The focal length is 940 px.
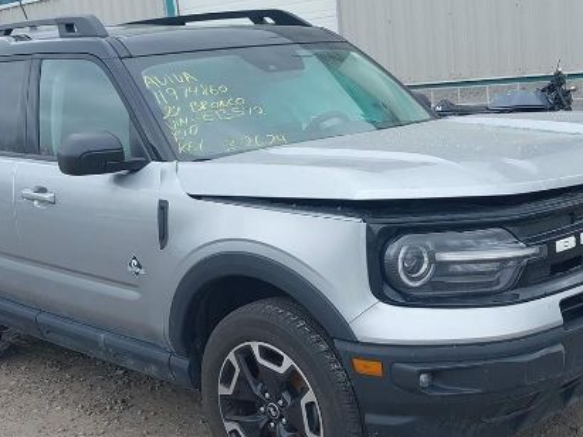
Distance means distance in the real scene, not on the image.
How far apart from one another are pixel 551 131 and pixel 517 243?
1001 millimetres

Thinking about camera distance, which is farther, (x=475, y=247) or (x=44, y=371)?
(x=44, y=371)

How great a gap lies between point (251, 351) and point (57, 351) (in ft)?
8.86

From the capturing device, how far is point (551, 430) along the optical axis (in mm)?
4138

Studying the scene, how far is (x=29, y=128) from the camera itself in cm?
478

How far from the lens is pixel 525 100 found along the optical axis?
16.2 ft

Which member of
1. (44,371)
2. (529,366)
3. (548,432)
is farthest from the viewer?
(44,371)

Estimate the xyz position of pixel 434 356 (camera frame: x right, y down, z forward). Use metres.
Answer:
(0.47, 0.45, 3.03)

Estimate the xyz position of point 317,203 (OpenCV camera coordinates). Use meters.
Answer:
(0.09, -0.05, 3.32)

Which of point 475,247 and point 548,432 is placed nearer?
point 475,247

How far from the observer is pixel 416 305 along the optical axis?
312 centimetres

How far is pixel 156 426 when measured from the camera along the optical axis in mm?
4580

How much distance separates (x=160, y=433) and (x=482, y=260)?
82.0 inches

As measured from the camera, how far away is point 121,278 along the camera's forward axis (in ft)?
13.5

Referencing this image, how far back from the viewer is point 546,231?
128 inches

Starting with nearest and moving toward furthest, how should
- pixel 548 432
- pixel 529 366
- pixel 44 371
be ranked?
pixel 529 366 → pixel 548 432 → pixel 44 371

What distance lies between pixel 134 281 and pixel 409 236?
142 centimetres

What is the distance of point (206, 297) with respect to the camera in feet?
12.5

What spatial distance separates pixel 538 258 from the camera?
10.5 ft

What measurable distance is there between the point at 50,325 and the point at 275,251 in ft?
5.76

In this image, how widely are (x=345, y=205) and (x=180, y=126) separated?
3.63 ft

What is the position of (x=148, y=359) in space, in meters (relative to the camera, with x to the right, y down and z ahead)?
(-0.63, 0.62, 4.09)

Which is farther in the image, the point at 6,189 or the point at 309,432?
the point at 6,189
